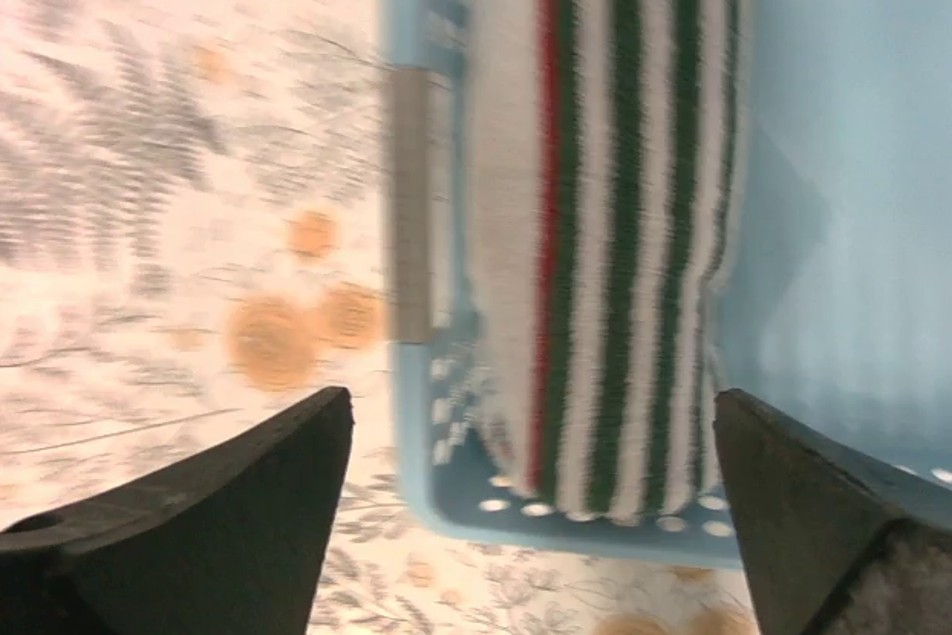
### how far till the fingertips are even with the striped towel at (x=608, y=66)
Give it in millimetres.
81 millimetres along the approach axis.

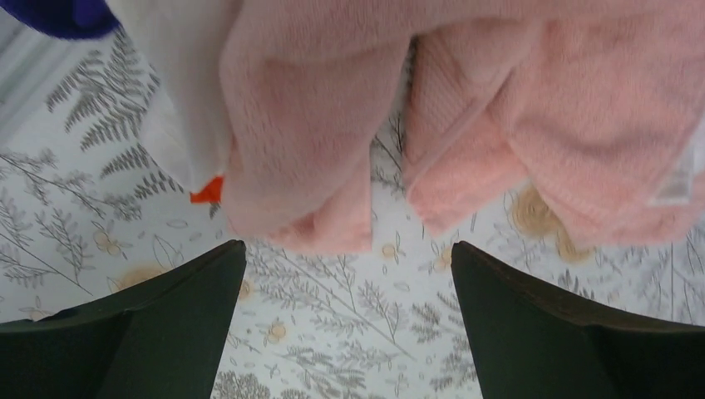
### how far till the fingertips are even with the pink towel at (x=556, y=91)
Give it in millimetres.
82 millimetres along the approach axis.

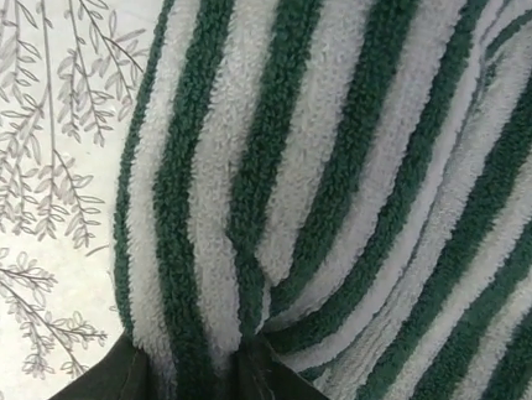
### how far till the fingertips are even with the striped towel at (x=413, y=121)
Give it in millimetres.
11 millimetres along the approach axis.

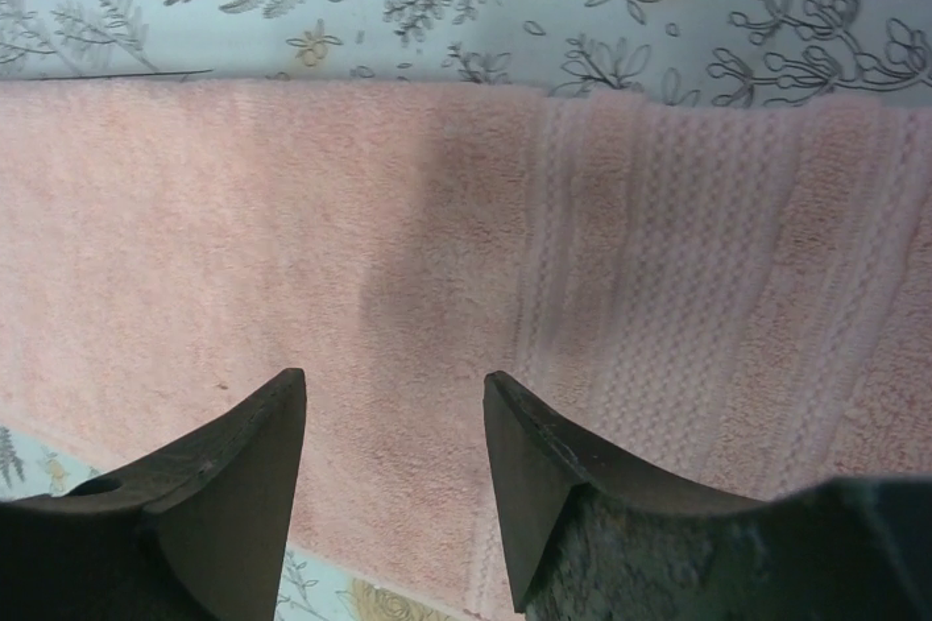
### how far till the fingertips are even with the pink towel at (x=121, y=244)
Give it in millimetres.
89 millimetres along the approach axis.

